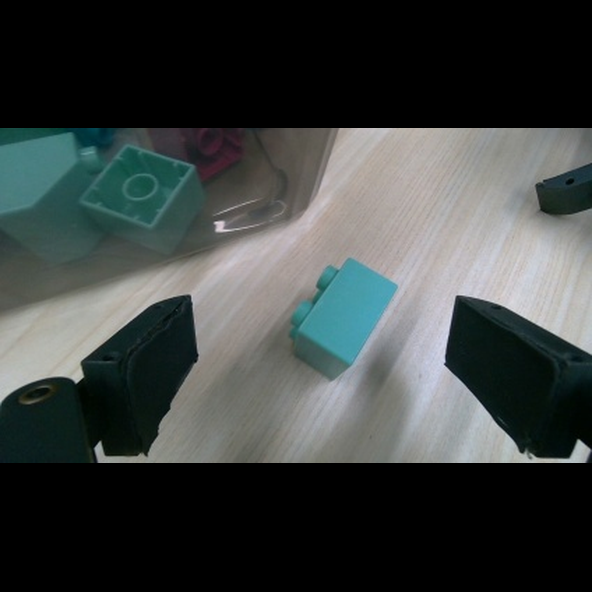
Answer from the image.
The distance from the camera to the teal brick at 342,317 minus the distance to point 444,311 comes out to -3.7 centimeters.
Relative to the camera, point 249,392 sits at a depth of 11.3 centimeters.
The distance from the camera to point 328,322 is 9.3 centimeters.
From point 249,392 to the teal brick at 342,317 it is 4.8 centimeters.
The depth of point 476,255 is 14.3 centimeters.
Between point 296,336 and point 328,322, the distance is 1.2 centimeters.
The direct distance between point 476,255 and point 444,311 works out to 3.6 centimeters.
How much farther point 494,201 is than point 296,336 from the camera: 6.0 centimeters.
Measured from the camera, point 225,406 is 11.1 centimeters away.
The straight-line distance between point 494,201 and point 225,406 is 16.4 centimeters.
